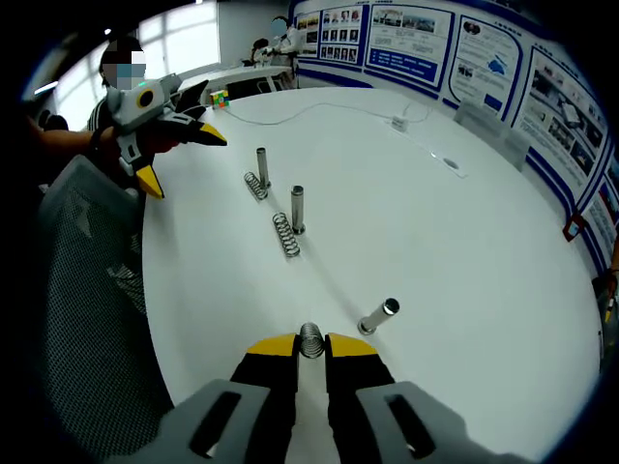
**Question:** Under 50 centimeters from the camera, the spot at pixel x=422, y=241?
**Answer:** Yes.

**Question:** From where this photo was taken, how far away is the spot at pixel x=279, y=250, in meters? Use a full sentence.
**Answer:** Along the camera's viewing axis, the spot at pixel x=279, y=250 is 0.209 meters out.

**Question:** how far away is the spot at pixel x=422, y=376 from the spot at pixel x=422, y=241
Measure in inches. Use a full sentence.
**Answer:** A string stretched from the spot at pixel x=422, y=241 to the spot at pixel x=422, y=376 would measure 6.2 inches.

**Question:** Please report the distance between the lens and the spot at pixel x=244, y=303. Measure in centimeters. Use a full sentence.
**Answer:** The spot at pixel x=244, y=303 has a depth from the camera of 17.2 centimeters.

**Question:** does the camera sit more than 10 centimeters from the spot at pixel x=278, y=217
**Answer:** Yes.

